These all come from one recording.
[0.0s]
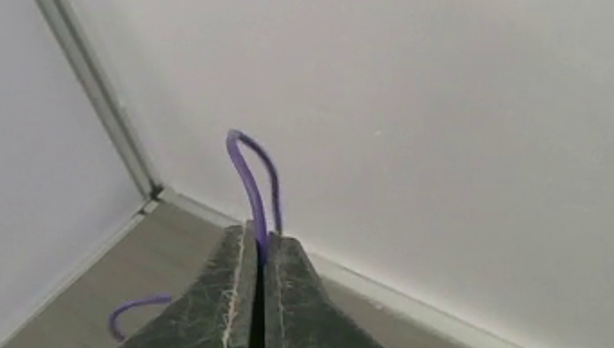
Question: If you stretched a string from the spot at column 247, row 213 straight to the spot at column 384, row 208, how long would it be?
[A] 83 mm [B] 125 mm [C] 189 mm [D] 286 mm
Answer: [D]

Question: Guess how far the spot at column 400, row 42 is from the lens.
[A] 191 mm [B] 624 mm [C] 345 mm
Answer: [B]

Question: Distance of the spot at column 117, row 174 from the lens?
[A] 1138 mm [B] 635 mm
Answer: [A]

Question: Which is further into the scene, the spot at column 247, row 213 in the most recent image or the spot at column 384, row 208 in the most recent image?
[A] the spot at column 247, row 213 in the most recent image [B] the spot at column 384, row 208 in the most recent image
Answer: [A]

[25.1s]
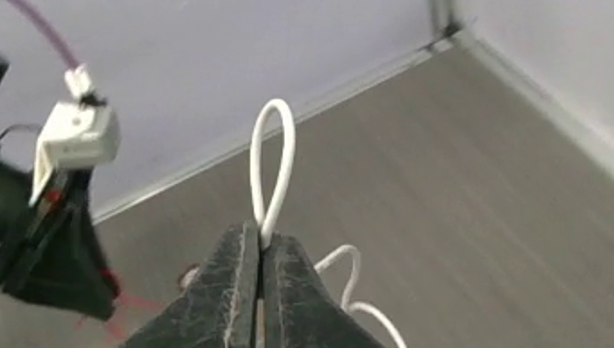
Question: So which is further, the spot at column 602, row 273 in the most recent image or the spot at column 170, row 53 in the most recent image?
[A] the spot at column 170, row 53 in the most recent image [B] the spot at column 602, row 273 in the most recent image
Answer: [A]

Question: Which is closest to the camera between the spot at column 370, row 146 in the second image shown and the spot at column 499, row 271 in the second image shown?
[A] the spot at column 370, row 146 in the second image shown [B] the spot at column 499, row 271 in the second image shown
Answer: [B]

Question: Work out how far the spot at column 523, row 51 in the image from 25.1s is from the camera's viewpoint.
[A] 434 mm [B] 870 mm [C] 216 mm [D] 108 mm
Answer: [B]

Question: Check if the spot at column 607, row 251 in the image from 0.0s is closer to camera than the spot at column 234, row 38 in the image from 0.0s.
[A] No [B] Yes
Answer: [B]

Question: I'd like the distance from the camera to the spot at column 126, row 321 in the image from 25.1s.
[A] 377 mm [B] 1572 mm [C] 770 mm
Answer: [C]

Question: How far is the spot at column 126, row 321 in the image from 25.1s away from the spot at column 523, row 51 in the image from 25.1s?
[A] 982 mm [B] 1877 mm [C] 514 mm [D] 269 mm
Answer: [C]

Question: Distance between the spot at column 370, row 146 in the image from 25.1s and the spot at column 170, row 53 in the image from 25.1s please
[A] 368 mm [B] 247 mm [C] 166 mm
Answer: [B]

